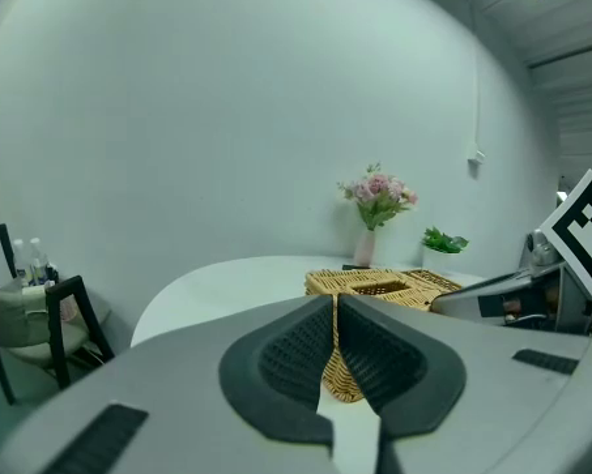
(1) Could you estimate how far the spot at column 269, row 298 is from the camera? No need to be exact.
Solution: 38 cm.
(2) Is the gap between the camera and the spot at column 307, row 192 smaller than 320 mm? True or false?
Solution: False.
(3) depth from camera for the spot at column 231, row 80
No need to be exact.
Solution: 52 cm.
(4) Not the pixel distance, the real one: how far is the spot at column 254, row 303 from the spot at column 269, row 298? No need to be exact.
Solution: 4 cm.
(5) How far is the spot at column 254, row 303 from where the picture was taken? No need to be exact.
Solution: 35 cm.
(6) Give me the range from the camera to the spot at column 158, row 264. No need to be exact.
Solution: 64 cm.
